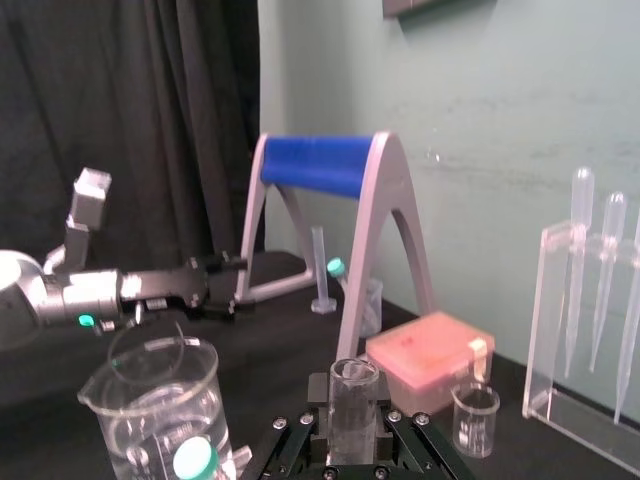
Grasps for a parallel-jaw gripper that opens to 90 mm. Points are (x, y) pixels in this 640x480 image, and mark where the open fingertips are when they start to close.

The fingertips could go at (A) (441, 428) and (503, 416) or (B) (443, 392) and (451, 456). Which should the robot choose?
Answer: A

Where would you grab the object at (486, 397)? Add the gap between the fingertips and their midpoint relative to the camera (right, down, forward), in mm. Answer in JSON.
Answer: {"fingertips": [[439, 416], [510, 430]], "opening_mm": 61, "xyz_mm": [136, 162, 357]}

